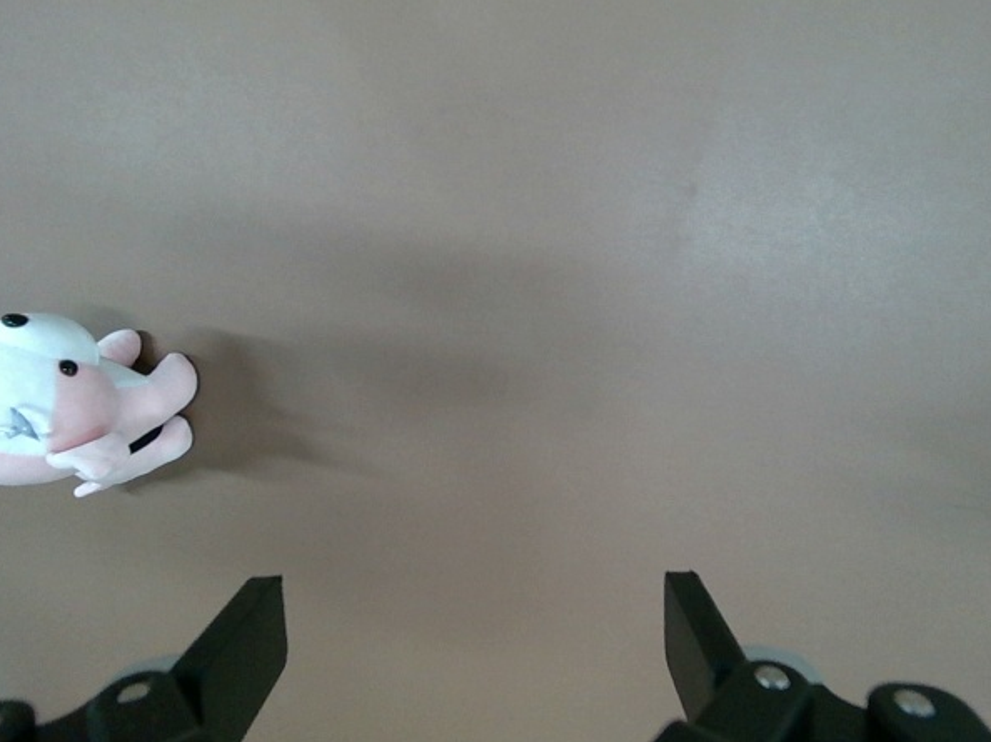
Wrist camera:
- the toy at x=67, y=412 offset left or right of the jaws: 27.6 cm to the left
- the toy at x=67, y=412 forward distance from tips along the approach axis: 24.9 cm
